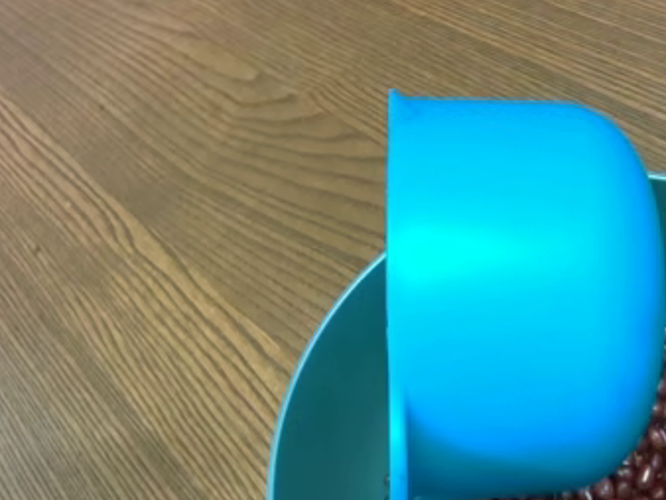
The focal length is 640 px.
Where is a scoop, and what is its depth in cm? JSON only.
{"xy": [527, 252], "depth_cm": 9.9}
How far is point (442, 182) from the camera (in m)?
0.101
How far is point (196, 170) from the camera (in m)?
0.389
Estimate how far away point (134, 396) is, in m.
0.329
